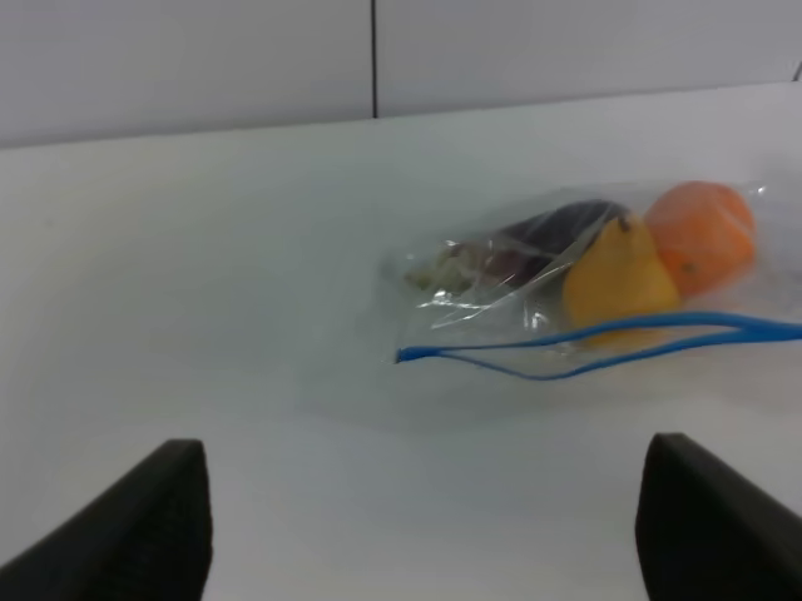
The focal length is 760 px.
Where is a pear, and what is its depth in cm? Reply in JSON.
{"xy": [619, 281], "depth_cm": 47.7}
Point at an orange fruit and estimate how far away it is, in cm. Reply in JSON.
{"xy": [699, 224], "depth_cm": 48.2}
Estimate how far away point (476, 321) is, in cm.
51.0
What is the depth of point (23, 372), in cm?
48.7
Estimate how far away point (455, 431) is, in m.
0.454
